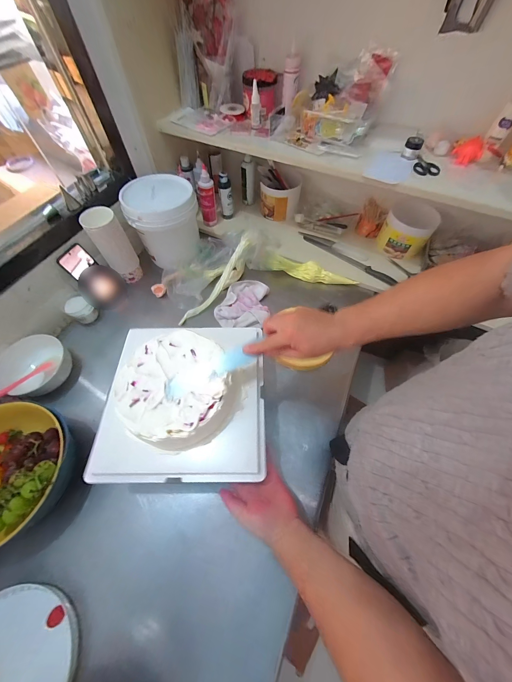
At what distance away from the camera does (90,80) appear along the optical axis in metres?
0.544

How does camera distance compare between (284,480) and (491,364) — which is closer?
(491,364)

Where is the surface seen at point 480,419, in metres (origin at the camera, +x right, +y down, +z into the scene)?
(0.178, 0.062, 0.192)

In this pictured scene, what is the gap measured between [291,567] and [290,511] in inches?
2.58

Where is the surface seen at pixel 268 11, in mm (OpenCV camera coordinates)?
(32, -823, 603)

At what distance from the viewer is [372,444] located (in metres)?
0.278

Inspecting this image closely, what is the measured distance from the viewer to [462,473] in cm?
19.2

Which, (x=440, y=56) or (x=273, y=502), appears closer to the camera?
(x=273, y=502)

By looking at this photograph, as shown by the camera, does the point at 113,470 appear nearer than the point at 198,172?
Yes

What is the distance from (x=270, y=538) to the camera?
0.348 meters

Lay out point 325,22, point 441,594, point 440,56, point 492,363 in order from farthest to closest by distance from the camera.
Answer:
point 325,22 > point 440,56 > point 492,363 > point 441,594

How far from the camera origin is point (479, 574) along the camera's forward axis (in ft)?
0.491

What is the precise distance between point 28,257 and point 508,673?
87.1cm

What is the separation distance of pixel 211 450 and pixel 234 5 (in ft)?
3.441

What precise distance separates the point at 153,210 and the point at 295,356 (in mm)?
553

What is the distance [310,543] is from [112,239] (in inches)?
31.48

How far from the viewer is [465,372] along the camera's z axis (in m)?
0.218

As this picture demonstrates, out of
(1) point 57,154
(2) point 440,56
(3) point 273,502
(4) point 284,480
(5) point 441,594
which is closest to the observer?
(5) point 441,594

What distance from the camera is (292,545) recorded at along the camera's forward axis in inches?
13.37

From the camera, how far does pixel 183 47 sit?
66.5cm

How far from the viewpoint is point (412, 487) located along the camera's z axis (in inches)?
8.90

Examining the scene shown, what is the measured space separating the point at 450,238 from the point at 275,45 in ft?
2.516

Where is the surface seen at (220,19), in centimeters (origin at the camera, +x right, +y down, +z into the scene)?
(-9.1, -83.4, 62.6)
